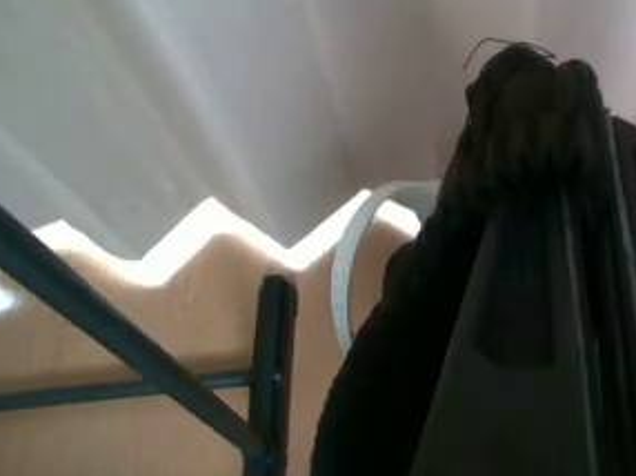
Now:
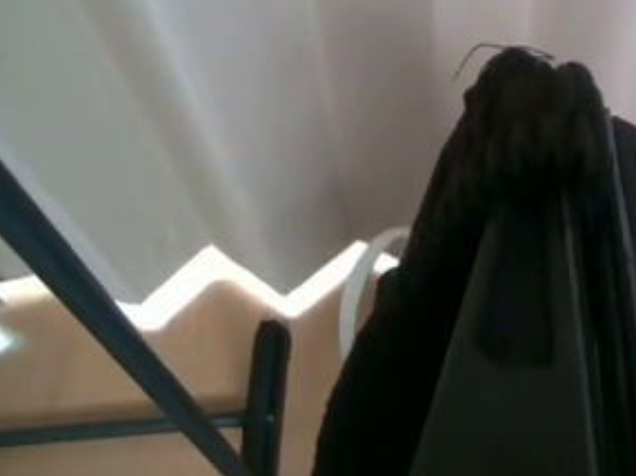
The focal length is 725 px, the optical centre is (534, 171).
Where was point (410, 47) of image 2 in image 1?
out of view
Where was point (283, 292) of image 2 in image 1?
[287, 245]
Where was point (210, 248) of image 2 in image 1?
[209, 200]
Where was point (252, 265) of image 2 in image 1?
[254, 219]
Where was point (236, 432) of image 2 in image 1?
[243, 392]
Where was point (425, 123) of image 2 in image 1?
[427, 64]
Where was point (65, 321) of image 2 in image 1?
hidden
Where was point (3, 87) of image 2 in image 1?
out of view
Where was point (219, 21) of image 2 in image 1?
out of view
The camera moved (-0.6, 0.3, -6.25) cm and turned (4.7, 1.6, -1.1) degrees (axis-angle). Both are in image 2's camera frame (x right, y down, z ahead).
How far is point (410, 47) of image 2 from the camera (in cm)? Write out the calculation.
In image 1: out of view, so can't triangulate
Depth by eye ≈ 64.5 cm
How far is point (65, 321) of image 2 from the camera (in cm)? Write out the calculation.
In image 1: hidden, so can't triangulate
Depth by eye ≈ 91.1 cm
